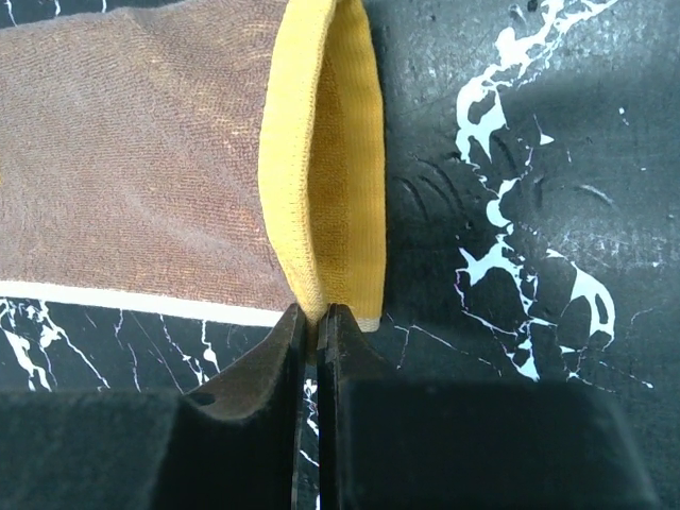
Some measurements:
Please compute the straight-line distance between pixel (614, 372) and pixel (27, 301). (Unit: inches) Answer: about 11.7 in
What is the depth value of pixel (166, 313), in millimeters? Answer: about 223 mm
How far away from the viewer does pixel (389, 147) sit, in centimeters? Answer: about 16.6 cm
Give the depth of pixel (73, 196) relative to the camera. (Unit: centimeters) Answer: about 21.7 cm
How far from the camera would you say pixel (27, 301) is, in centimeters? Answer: about 26.3 cm
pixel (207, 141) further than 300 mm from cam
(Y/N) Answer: N
